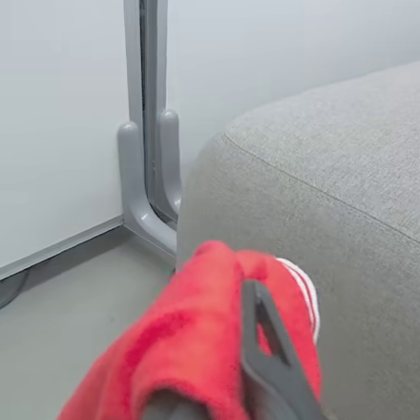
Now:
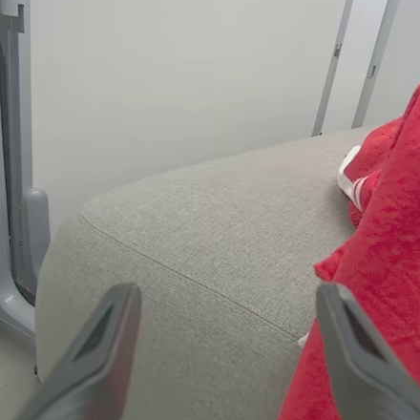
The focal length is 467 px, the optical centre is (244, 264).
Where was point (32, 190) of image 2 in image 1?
[165, 112]
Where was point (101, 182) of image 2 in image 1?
[226, 105]
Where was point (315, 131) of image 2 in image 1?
out of view
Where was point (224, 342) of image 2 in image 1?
[373, 262]
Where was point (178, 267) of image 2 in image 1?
[327, 188]
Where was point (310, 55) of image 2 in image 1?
out of view
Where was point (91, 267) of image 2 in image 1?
[238, 187]
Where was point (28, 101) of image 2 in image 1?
[164, 22]
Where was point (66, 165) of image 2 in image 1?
[195, 87]
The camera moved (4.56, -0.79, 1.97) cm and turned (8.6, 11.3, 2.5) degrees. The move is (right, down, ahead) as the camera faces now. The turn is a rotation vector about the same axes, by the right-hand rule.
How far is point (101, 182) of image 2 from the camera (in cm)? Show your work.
Match in image 1: (226, 105)
Lens distortion: small
Without the rotation = (226, 105) rotated by (-8.6, -11.3, -2.5) degrees = (129, 180)
Shift in x = 129 − 101 = 28 px
Pixels from centre = 129 − 244 = -115 px
Depth = (focal length × move right − pixels from centre × move ahead) ÷ shift = (467 × 4.56 − (-115) × 1.97) ÷ 28 = (2129.52 − (-226.55)) ÷ 28 = 2356.07 ÷ 28 = 84.1 cm
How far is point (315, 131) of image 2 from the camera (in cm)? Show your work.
Match in image 1: out of view, so can't triangulate
Estimated depth ≈ 157.3 cm
